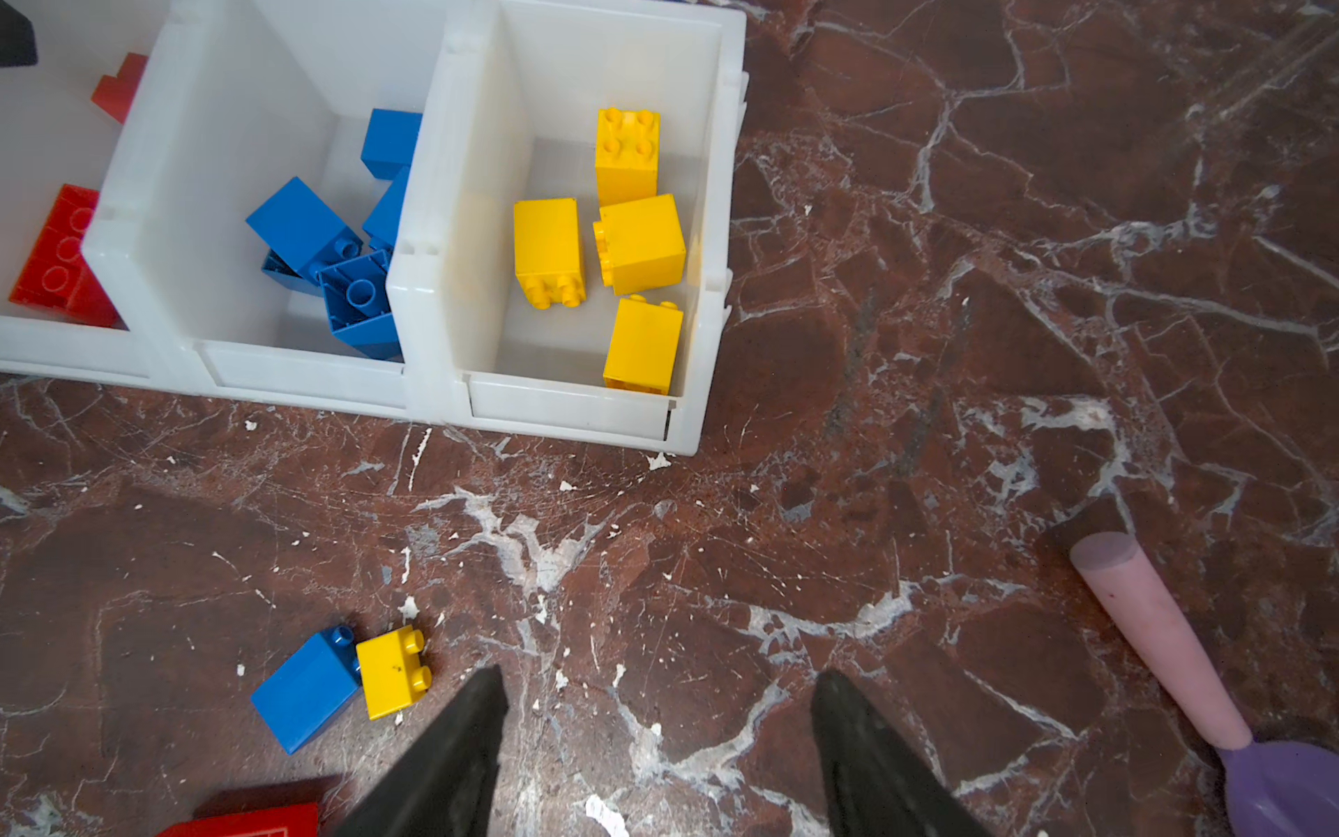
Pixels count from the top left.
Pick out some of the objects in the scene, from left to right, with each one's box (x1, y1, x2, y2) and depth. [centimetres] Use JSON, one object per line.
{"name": "white plastic bin", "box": [0, 0, 746, 453], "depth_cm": 21.9}
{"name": "red toy block", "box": [91, 53, 148, 124], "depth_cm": 25.2}
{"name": "blue toy block", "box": [247, 177, 362, 281], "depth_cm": 22.7}
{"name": "blue toy block", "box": [252, 625, 361, 755], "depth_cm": 21.3}
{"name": "blue toy block", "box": [262, 250, 322, 296], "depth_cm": 24.7}
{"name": "blue toy block", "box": [320, 250, 402, 360], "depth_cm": 23.1}
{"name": "yellow toy block", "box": [356, 626, 432, 720], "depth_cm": 21.5}
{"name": "blue toy block", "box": [361, 110, 422, 180], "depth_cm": 26.4}
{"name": "blue toy block", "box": [363, 167, 410, 249], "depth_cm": 23.7}
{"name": "yellow toy block", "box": [513, 198, 587, 310], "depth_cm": 23.3}
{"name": "yellow toy block", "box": [593, 195, 686, 296], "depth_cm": 23.7}
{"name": "yellow toy block", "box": [596, 108, 660, 206], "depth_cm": 23.9}
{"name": "yellow toy block", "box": [603, 295, 683, 395], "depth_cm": 22.6}

